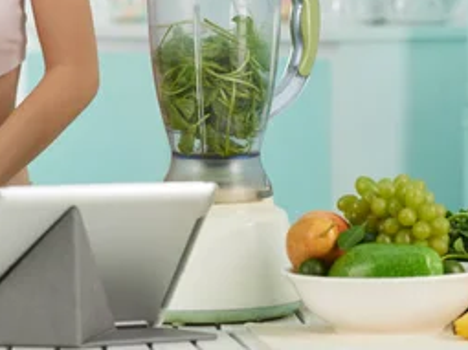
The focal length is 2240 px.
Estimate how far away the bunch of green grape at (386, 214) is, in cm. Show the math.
Edge pixels: (336, 203), (449, 227)
True span ≈ 12.1 cm
Apparent span = sqrt((449 - 336)^2 + (227 - 203)^2) = 116 px
Distance = focal length * true span / apparent span = 2240 * 12.1 / 116 = 233.7 cm
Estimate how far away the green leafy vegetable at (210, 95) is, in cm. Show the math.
Edge pixels: (207, 19), (207, 157)
True span ≈ 14.8 cm
Apparent span = 157 - 19 = 138 px
Distance = focal length * true span / apparent span = 2240 * 14.8 / 138 = 240.2 cm
